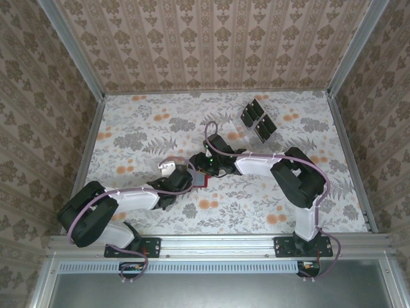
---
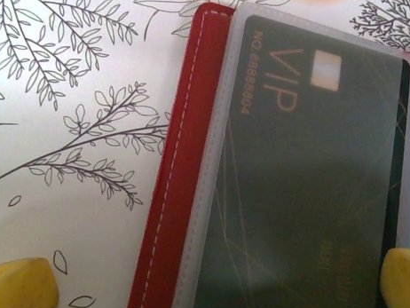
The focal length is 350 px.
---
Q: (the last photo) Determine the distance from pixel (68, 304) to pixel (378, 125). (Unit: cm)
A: 10.0 cm.
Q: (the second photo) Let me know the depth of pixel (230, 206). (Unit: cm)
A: 9.1 cm.
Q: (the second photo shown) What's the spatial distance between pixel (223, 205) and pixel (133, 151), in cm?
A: 3.2 cm.
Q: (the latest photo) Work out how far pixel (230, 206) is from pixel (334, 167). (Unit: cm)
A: 3.1 cm.
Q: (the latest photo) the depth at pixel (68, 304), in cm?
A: 9.5 cm.
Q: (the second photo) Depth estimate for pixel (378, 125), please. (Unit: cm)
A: 9.8 cm.
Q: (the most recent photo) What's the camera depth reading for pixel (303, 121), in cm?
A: 9.6 cm.
